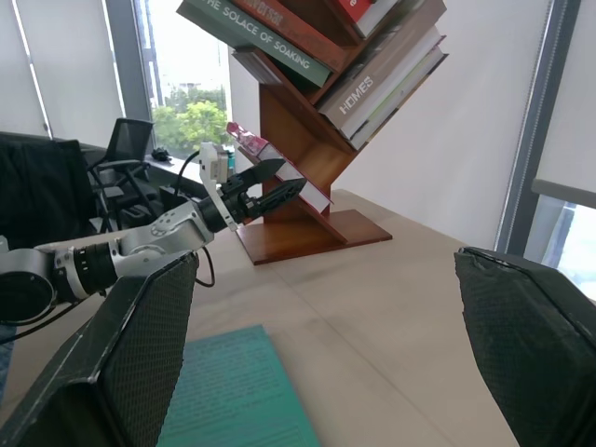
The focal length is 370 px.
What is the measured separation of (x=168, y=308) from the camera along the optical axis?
0.08 metres

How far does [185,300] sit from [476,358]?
0.07 metres

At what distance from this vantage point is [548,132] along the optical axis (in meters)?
0.78

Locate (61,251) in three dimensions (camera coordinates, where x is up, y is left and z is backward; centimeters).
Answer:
(-3.2, 26.0, -41.3)

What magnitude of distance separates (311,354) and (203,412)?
0.464ft

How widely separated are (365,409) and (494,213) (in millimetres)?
664

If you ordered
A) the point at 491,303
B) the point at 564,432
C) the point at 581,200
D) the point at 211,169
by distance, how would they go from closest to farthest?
the point at 564,432 < the point at 491,303 < the point at 211,169 < the point at 581,200

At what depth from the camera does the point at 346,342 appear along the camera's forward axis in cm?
44.6

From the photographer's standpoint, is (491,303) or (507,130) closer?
(491,303)

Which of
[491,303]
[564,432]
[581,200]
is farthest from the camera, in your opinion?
[581,200]

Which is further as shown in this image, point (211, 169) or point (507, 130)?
point (507, 130)

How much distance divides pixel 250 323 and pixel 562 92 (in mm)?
799

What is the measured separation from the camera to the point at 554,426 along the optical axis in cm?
6.3

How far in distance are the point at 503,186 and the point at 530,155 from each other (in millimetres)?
84

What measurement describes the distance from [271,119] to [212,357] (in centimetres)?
47.7

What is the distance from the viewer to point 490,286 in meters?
0.08

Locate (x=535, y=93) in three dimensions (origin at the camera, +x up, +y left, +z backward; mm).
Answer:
(283, -534, -782)

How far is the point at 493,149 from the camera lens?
32.68 inches

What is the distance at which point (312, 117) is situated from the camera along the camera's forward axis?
2.004ft

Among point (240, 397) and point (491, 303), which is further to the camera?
point (240, 397)

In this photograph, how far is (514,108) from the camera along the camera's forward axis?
0.80m

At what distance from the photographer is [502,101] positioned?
80.3cm

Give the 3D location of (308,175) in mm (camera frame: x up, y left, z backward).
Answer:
(90, -33, -687)
